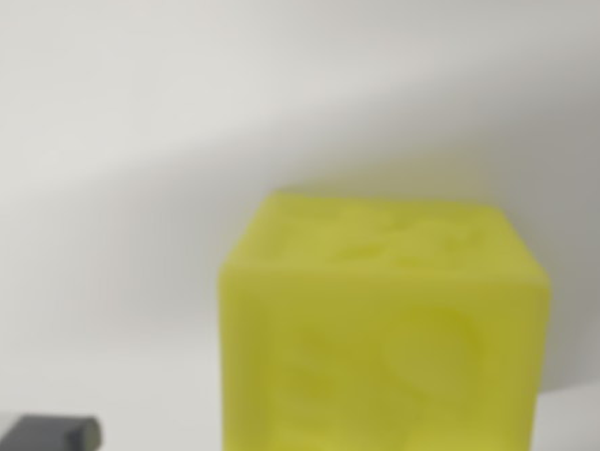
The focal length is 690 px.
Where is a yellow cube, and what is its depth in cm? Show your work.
Location: (382, 320)
Endpoints: (223, 370), (537, 380)
Size in the image = √((537 − 223)² + (380 − 370)²) = 314 px
Real size ≈ 5.3 cm
Distance = focal length × real size / size in the image = 690 × 5.3 / 314 = 11.6 cm
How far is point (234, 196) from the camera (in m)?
0.159
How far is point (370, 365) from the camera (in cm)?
11.4
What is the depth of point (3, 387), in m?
0.172
